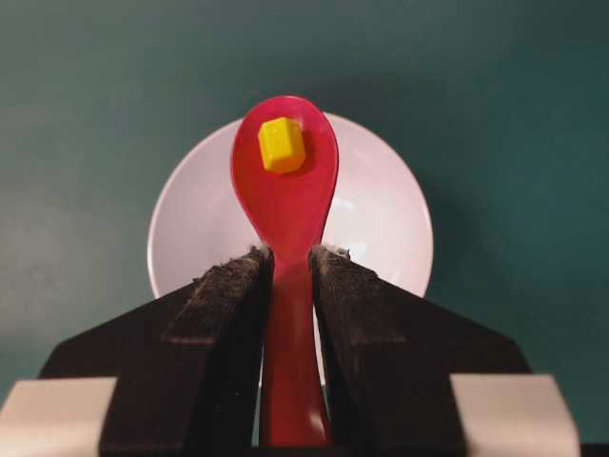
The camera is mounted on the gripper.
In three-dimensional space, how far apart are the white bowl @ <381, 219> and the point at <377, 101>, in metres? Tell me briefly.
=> It's about 0.095 meters.
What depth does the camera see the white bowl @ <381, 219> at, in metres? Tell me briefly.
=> 0.377 meters, roughly.
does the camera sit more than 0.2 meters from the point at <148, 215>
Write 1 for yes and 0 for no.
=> 1
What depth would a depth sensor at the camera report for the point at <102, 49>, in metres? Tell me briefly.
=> That's 0.454 meters.
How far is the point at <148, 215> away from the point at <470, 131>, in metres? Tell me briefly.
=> Roughly 0.223 meters in a straight line.
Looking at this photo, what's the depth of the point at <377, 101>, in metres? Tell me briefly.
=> About 0.425 meters.
